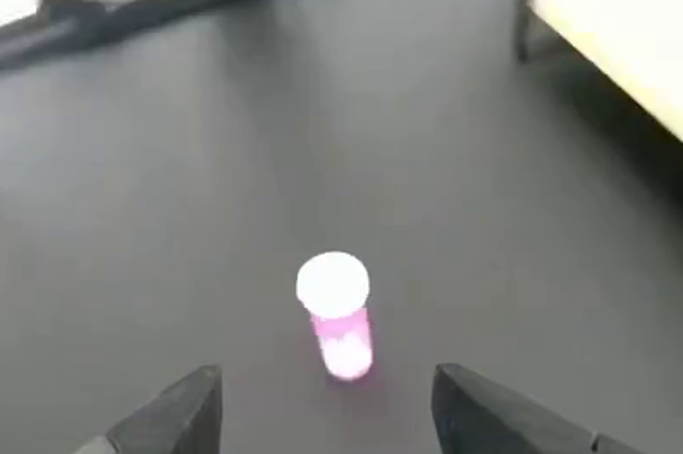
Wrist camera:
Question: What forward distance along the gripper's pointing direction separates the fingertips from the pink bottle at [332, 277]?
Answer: 100 millimeters.

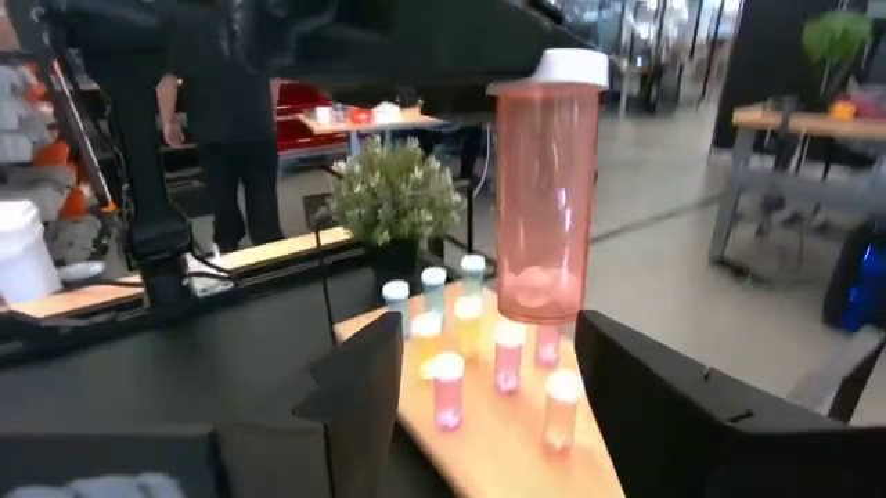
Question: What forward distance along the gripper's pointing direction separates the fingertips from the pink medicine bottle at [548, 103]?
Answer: 42 millimeters.

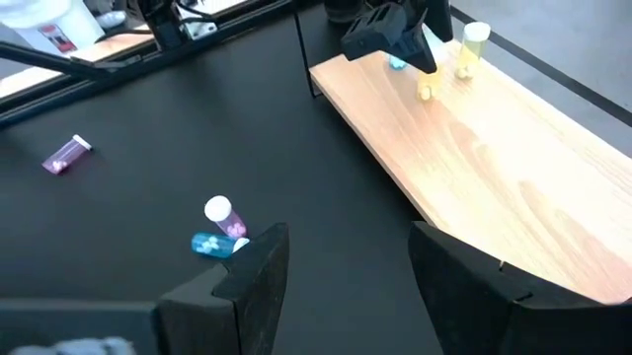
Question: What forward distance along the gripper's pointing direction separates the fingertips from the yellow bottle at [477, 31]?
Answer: 293 millimeters.

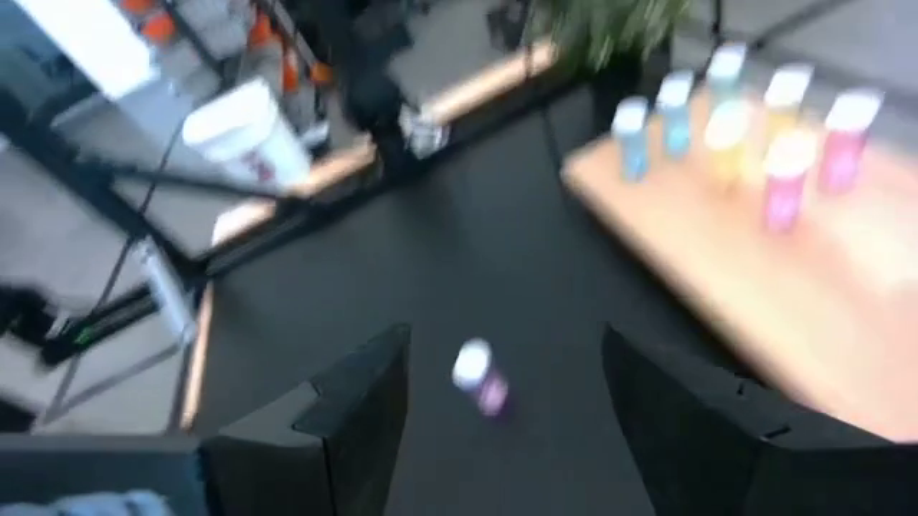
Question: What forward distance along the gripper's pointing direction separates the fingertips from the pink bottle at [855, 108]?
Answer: 249 millimeters.

